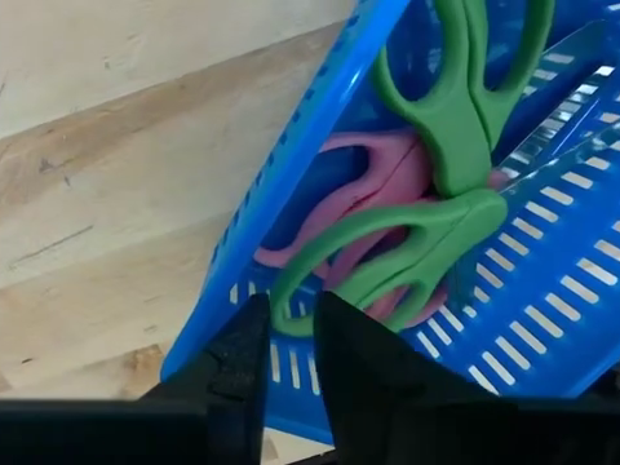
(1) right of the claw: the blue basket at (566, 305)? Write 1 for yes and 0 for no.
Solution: 1
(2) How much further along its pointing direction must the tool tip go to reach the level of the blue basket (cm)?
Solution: 1.5 cm.
